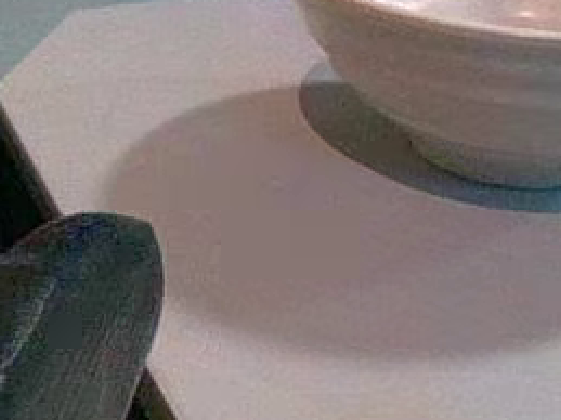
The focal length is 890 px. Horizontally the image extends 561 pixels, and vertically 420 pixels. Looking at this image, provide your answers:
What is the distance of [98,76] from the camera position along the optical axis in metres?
0.36

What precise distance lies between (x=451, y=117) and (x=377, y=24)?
3.4cm

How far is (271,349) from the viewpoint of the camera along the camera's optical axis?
0.21m

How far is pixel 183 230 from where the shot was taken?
26.2cm

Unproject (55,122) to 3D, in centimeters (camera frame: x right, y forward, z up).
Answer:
(-8.1, 32.8, 3.2)

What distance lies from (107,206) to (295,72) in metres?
0.12

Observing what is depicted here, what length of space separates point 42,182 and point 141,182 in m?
0.03

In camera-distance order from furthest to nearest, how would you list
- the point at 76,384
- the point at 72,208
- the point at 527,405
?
the point at 72,208, the point at 527,405, the point at 76,384

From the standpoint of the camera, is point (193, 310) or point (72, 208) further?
point (72, 208)

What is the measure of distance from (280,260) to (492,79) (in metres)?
0.08

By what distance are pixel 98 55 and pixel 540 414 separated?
0.862 feet

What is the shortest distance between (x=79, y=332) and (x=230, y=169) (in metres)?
0.21

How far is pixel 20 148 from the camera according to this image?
0.31 metres

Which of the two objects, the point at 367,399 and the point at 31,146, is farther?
the point at 31,146

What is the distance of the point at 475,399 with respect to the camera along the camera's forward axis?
7.76 inches

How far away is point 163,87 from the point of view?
0.35 metres

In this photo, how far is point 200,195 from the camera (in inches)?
11.02

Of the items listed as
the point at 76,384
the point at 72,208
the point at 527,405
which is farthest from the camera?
the point at 72,208

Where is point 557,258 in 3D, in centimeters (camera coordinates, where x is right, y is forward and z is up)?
(7.9, 24.5, -1.4)

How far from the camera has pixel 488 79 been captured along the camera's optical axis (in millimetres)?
213

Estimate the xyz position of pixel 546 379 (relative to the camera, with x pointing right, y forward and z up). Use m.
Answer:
(0.062, 0.201, -0.040)

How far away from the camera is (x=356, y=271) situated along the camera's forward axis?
24.1 cm

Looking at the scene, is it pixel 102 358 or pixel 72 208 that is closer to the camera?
pixel 102 358
